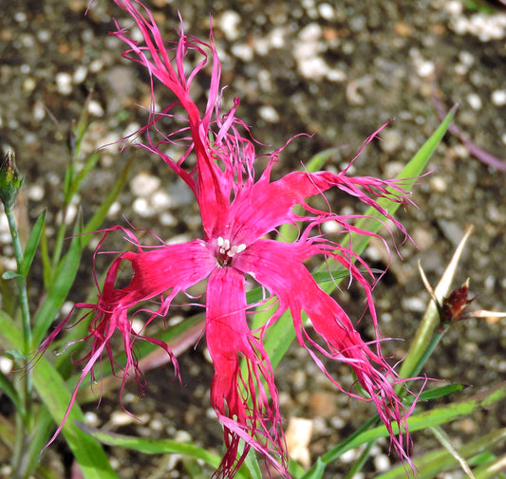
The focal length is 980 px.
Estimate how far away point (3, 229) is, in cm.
23.4
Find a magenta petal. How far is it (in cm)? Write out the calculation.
Location: (326, 323)
Opposite edges: (259, 240), (407, 456)
Span in pixels = √((407 - 259)² + (456 - 240)²) = 262 px
True span ≈ 3.9 cm
Distance from the camera = focal length × true span / span in pixels = 980 × 3.9 / 262 = 14.6 cm
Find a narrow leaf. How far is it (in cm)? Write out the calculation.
Location: (59, 287)
Opposite edges: (34, 346), (78, 218)
Span in pixels = √((78 - 34)² + (346 - 218)²) = 135 px
True span ≈ 2.4 cm
Distance from the camera = focal length × true span / span in pixels = 980 × 2.4 / 135 = 17.4 cm
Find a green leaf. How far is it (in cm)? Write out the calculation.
Location: (358, 242)
Opposite edges: (265, 348), (453, 109)
Span in pixels = √((453 - 265)² + (348 - 109)²) = 304 px
True span ≈ 5.6 cm
Distance from the camera = focal length × true span / span in pixels = 980 × 5.6 / 304 = 18.1 cm
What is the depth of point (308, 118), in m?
0.269
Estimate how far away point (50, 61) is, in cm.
26.2
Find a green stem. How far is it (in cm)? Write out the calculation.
Location: (26, 338)
Opposite edges: (12, 207), (14, 474)
Span in pixels = √((14 - 12)² + (474 - 207)²) = 267 px
True span ≈ 4.8 cm
Distance from the camera = focal length × true span / span in pixels = 980 × 4.8 / 267 = 17.6 cm
